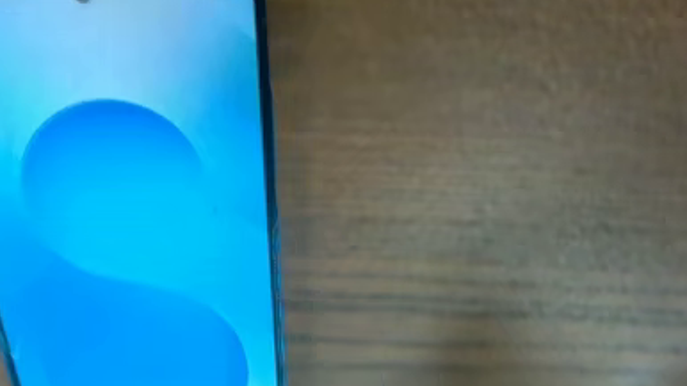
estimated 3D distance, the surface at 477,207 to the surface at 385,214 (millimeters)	25
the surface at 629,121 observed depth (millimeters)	158
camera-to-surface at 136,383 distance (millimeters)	150
